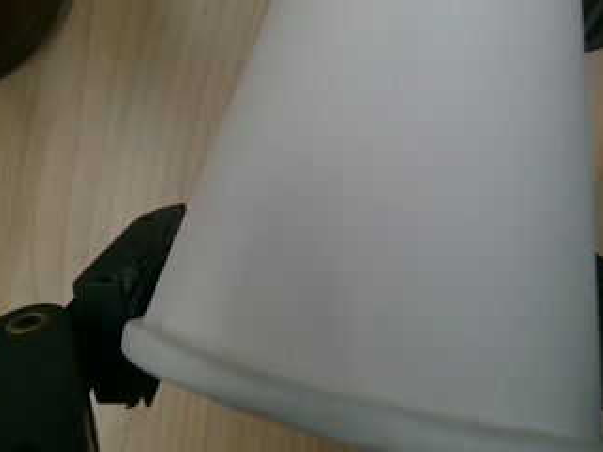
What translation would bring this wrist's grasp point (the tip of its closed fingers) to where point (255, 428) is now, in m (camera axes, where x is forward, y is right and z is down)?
(0.046, -0.025, 0.077)

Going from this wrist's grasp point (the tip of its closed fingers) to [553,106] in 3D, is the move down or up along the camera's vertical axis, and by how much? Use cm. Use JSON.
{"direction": "up", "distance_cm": 2.0}

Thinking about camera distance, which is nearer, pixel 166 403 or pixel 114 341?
pixel 114 341

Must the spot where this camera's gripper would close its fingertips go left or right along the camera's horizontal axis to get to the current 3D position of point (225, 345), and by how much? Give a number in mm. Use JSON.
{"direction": "left", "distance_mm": 17}

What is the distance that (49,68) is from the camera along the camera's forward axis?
164 mm

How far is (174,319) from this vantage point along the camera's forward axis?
0.198 feet

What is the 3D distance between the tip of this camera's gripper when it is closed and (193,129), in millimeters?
88

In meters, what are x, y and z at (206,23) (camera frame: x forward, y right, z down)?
(0.176, -0.041, -0.088)

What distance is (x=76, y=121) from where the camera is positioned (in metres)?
0.163

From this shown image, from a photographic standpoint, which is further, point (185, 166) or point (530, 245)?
point (185, 166)

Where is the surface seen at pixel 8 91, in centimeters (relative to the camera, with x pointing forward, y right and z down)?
(16.0, -11.8, -5.4)

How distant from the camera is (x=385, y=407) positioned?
4.8cm

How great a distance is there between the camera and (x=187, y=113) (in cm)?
17.0

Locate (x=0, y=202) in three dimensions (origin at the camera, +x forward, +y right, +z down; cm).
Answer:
(15.4, -11.7, -0.9)

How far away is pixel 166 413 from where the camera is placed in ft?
0.504

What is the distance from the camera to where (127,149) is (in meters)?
0.164

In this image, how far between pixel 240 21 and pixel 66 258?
12.3cm

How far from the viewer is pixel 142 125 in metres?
0.166

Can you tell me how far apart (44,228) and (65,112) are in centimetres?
4.8

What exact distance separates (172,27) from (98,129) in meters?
0.054

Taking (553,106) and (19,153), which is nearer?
(553,106)

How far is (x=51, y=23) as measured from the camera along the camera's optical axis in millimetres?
164

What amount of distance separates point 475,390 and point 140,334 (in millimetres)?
46

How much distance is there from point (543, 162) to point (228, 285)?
0.154 feet
